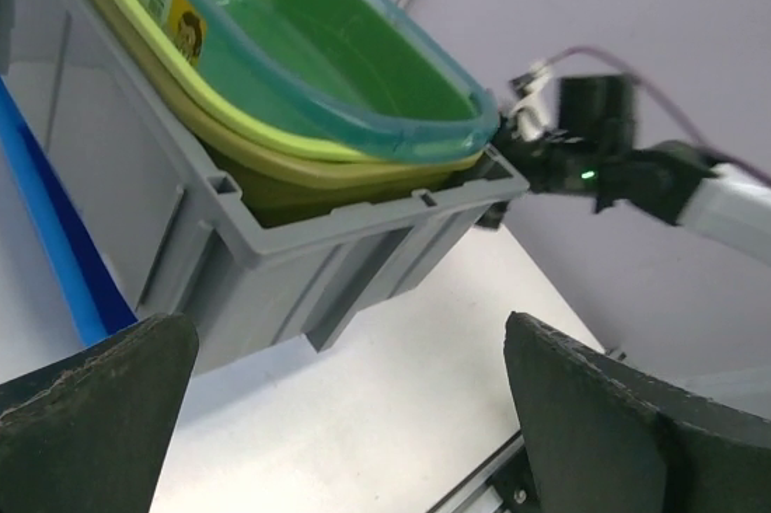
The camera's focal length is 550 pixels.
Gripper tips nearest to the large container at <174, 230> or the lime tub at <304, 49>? large container
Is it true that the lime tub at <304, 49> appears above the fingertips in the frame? yes
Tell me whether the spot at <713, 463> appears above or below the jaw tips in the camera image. below
